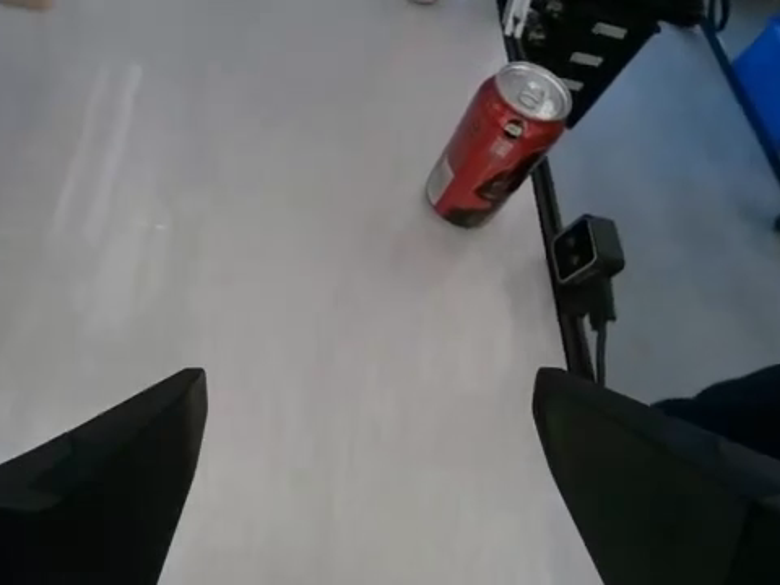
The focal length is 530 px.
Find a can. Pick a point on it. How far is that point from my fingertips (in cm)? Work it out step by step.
Where the fingertips would meet: at (365, 389), depth ≈ 11.0 cm
Can: at (512, 122), depth ≈ 34.5 cm
Ahead = object depth - fingertip depth = 34.5 - 11.0 = 23.5 cm
Right of the fingertips ≈ 11.9 cm
Down from the fingertips ≈ -13.4 cm
Straight-line distance = sqrt(ahead^2 + right^2 + down^2) = sqrt(23.5^2 + 11.9^2 + (-13.4)^2) = 29.6 cm
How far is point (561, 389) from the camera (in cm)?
9.5
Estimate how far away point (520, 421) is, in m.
0.377
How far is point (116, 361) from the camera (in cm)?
33.8
